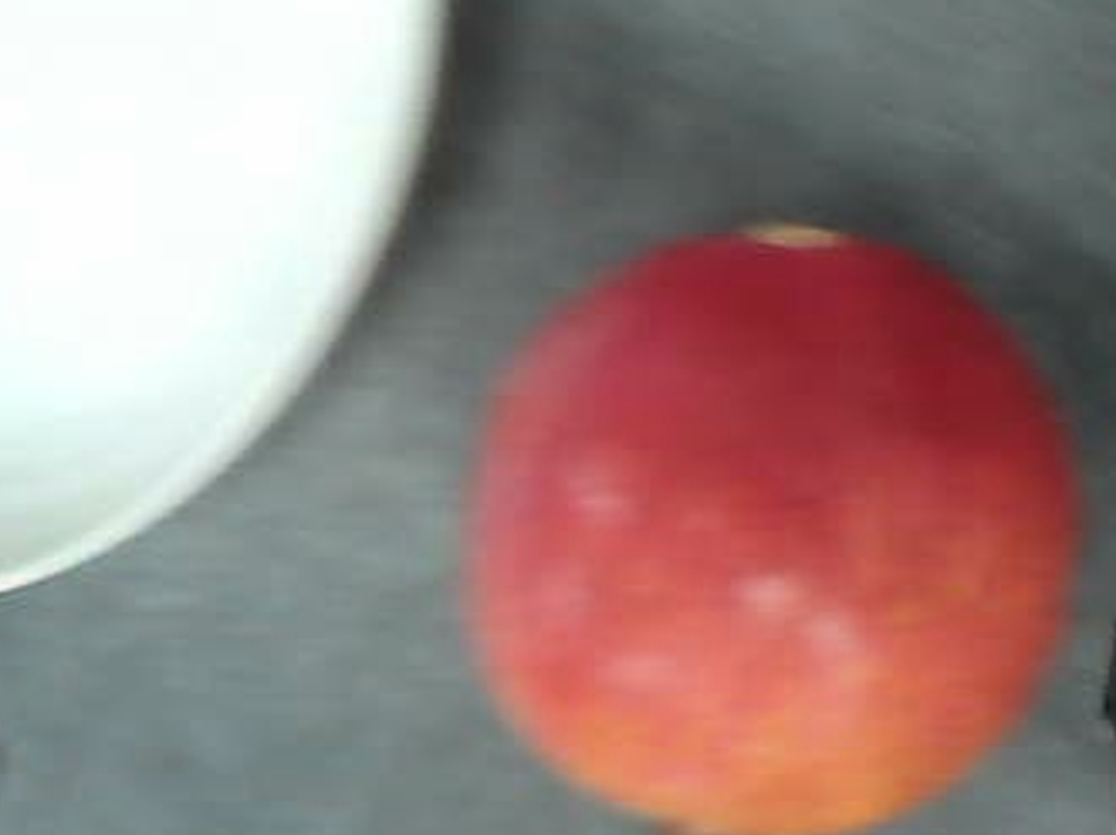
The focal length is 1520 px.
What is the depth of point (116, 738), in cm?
27.7
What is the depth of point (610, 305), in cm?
19.6
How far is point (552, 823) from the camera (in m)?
0.252
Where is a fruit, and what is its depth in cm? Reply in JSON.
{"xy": [772, 525], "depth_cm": 16.8}
